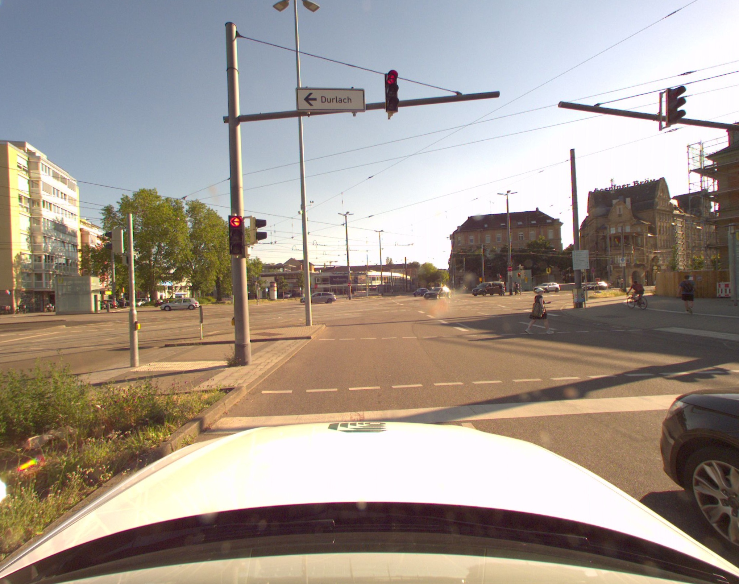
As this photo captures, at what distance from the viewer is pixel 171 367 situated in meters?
7.62

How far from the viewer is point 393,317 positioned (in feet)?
65.6

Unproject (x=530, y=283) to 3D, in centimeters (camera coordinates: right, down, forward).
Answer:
(3169, -163, 7130)

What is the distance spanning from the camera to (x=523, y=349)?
9.23 m

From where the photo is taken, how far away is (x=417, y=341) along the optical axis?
1087 cm

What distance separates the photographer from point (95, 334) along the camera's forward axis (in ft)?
50.5

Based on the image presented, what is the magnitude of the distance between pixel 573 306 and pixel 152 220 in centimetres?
5520

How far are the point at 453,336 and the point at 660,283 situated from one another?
30007 mm

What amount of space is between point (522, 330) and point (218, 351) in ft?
34.8

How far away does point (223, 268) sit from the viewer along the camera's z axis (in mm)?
69322

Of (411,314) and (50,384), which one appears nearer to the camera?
(50,384)

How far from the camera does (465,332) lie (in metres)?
13.0

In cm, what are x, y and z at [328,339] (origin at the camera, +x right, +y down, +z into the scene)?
(-135, 152, 1133)

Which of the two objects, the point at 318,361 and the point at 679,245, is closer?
the point at 318,361

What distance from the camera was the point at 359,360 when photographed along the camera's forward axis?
781cm

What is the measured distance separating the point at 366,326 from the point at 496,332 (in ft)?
17.7

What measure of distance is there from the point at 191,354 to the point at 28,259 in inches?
2358

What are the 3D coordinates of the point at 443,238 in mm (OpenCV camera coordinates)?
(6297, -4552, 30502)

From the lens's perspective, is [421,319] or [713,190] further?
[713,190]

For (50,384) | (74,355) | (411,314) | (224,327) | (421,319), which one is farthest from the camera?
(411,314)

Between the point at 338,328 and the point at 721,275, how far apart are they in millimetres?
28511

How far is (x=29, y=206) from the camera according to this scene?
4880 centimetres

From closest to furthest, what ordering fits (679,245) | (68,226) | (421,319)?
(421,319) < (679,245) < (68,226)
